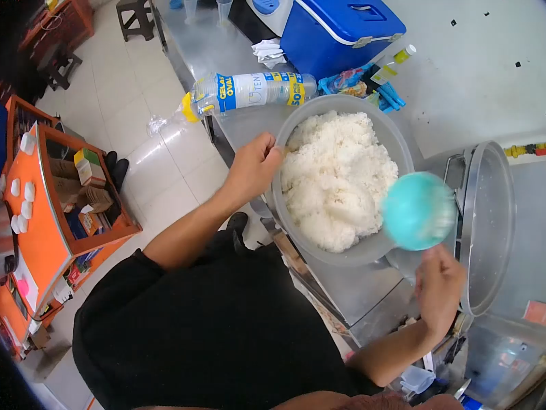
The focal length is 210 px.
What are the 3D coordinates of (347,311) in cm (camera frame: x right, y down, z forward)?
(25.4, 37.7, 63.0)

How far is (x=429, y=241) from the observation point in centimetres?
20.2

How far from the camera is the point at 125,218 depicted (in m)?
1.103

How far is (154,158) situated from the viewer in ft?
4.142

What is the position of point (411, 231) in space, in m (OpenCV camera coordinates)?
(0.178, 0.035, 0.226)

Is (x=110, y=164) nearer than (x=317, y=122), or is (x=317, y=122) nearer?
(x=317, y=122)

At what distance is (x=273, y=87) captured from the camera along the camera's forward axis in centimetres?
48.8

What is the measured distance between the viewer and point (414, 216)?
0.222m

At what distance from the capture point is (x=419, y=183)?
0.707ft

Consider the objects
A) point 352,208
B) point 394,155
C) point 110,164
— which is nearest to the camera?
point 352,208

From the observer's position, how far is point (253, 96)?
48.5 centimetres

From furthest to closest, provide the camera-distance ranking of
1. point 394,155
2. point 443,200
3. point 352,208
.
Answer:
point 394,155
point 352,208
point 443,200

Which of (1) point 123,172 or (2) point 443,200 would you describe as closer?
(2) point 443,200

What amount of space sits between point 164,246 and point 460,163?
566 millimetres

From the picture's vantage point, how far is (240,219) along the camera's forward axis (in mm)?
1246

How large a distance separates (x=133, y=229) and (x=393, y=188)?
144.9 centimetres

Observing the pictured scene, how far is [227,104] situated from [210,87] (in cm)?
6.7

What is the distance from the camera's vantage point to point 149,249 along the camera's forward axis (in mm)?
304

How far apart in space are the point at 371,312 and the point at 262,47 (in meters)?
1.012

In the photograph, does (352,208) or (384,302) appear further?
(384,302)

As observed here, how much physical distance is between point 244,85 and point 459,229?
0.580m

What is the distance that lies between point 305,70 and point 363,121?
0.945ft

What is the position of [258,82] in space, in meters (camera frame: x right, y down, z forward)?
(-0.042, -0.311, 0.466)
